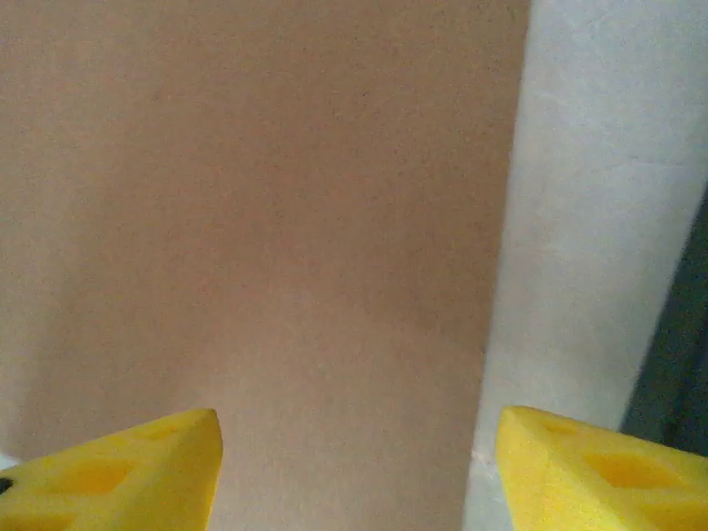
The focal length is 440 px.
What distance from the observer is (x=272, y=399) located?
14.8cm

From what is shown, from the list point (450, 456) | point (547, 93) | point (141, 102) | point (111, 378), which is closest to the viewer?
point (547, 93)

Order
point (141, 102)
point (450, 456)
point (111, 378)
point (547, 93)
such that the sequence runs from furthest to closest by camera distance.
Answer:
point (111, 378) → point (141, 102) → point (450, 456) → point (547, 93)

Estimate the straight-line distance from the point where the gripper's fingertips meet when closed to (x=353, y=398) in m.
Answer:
0.043

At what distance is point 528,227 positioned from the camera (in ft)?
0.369

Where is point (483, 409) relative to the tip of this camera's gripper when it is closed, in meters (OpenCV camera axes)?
(0.037, 0.006, 0.030)

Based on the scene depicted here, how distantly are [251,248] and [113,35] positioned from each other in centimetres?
9.4

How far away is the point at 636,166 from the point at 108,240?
6.90 inches

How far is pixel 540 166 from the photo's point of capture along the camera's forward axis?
10.9cm

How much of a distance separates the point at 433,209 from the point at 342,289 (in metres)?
0.036

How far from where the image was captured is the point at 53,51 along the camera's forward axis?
0.167 meters

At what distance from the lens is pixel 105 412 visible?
0.182 meters

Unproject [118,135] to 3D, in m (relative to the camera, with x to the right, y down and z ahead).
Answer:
(-0.085, -0.049, 0.160)

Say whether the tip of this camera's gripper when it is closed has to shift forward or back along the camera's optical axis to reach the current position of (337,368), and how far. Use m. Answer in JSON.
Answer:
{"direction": "forward", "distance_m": 0.044}

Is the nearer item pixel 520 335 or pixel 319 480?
pixel 520 335

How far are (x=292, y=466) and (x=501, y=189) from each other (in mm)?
112

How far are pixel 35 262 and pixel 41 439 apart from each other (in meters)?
0.084

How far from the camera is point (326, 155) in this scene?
5.09 inches

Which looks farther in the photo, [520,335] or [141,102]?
[141,102]

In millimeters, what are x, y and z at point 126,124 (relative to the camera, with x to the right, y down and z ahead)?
(-81, -52, 158)

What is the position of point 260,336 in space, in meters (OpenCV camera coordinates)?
(-0.030, 0.024, 0.147)

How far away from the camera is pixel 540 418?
8.2 cm

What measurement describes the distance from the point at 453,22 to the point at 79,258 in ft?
0.536

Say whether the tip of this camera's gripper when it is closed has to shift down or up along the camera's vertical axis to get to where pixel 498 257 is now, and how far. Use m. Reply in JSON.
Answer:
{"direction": "up", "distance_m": 0.038}

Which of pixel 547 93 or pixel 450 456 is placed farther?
pixel 450 456

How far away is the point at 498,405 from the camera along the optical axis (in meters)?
0.121

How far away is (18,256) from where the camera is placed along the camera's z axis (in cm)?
19.1
